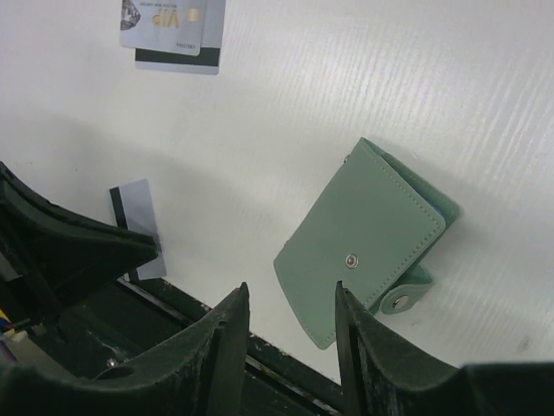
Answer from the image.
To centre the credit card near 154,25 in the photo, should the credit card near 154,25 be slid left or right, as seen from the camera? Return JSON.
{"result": "right"}
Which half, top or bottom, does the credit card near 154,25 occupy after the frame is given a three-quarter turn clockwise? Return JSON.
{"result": "bottom"}
